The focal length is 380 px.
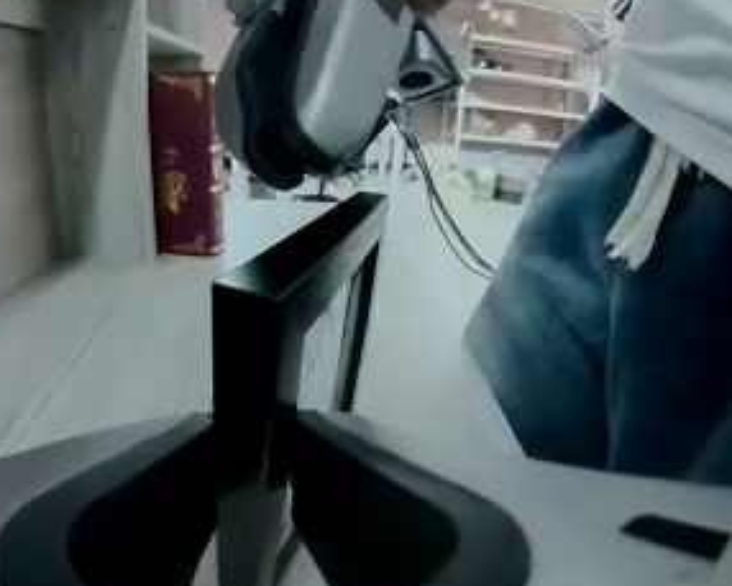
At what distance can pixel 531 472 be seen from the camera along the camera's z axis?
24.0 cm

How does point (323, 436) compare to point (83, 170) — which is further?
point (83, 170)

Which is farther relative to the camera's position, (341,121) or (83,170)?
(83,170)

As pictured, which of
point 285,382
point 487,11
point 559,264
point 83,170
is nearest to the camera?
point 285,382

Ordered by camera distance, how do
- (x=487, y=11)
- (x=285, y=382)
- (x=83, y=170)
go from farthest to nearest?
(x=487, y=11)
(x=83, y=170)
(x=285, y=382)

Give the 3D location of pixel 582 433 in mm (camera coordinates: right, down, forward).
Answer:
(131, 86, 232)

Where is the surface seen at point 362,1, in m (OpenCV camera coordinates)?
(0.004, -0.093, 0.105)

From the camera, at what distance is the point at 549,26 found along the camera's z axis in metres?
3.709

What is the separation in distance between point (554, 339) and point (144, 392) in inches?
10.57

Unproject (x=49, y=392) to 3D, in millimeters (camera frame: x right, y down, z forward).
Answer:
(-207, 79, 207)

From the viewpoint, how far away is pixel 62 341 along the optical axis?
0.255 m

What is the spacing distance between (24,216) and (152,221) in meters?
0.148

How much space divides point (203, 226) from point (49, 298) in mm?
195

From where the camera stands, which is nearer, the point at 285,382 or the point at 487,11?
the point at 285,382

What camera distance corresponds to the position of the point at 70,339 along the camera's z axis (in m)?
0.260

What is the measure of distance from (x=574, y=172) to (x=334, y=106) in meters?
0.222

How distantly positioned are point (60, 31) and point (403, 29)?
0.404m

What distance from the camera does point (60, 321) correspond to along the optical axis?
0.276 meters

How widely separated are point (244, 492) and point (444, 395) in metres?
0.220

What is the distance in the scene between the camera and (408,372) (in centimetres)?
31.6

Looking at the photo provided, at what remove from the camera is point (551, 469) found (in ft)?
0.794

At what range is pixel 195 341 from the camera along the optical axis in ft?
0.973

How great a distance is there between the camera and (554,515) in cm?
20.9
